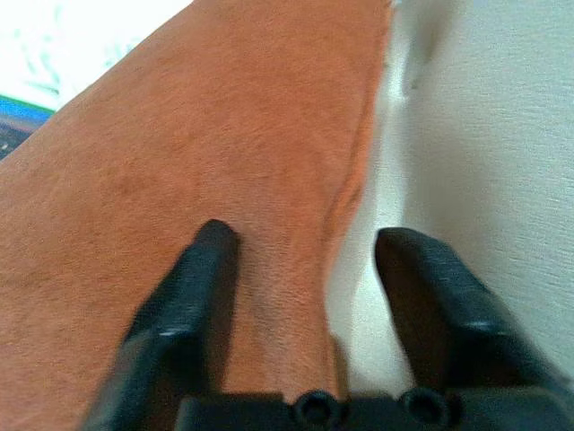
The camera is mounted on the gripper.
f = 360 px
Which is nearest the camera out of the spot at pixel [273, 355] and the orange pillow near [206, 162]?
The spot at pixel [273, 355].
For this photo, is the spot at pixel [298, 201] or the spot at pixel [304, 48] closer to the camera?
The spot at pixel [298, 201].
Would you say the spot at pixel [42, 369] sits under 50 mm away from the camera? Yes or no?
No.
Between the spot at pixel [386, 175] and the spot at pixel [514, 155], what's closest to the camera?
The spot at pixel [514, 155].
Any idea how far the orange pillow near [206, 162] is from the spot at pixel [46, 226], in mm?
53 mm.
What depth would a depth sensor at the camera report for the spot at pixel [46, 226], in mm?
110 mm.
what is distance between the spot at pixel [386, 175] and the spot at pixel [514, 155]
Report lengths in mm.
64 mm.
